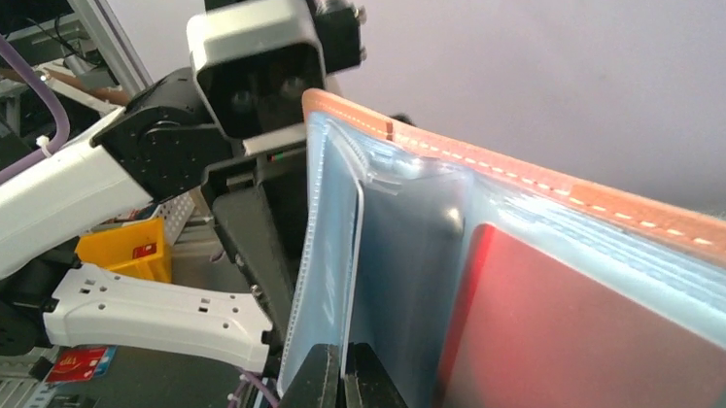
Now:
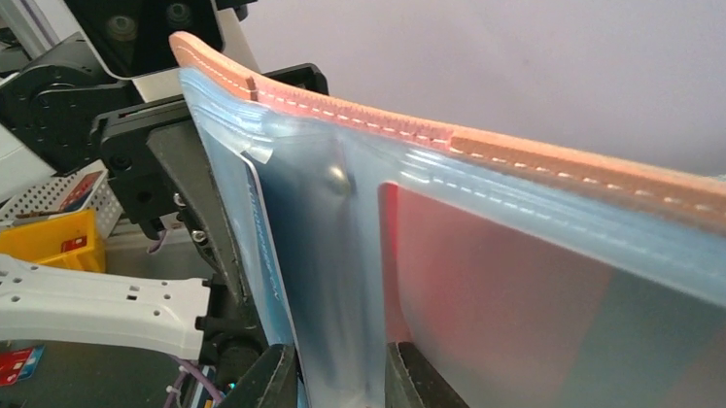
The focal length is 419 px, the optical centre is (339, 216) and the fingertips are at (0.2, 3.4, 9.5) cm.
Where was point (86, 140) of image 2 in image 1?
[183, 172]
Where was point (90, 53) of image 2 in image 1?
[194, 94]
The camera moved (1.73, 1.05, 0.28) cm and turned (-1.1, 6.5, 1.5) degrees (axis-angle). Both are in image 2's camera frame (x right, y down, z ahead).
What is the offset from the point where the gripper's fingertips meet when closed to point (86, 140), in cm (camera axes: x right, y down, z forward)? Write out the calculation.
Match in image 1: (183, 172)
Lens distortion: too large to triangulate
Estimated depth ~ 24.0 cm
Right of the camera ~ -14.7 cm
Down from the camera ~ -4.4 cm
From the fingertips = (right, down, depth) - fingertips = (-14.7, -4.4, 24.0) - (0.2, 3.4, 9.5) = (-14.9, -7.8, 14.5) cm
Between the fingers? no
